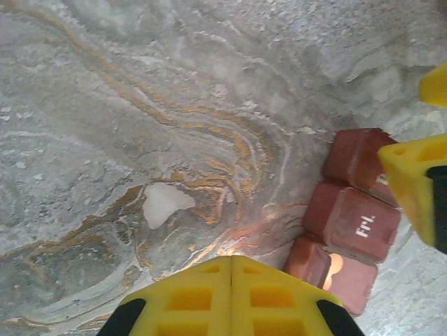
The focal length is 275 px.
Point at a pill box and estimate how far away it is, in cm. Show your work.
Location: (349, 218)
Edge pixels: (309, 203), (391, 243)
Size in the image = √((391 - 309)² + (243 - 203)²) = 91 px
True size ≈ 4.3 cm
Depth = focal length · true size / size in the image = 275 · 4.3 / 91 = 13.0 cm
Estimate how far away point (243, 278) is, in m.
0.071
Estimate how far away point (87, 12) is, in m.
0.100
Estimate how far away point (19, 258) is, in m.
0.101
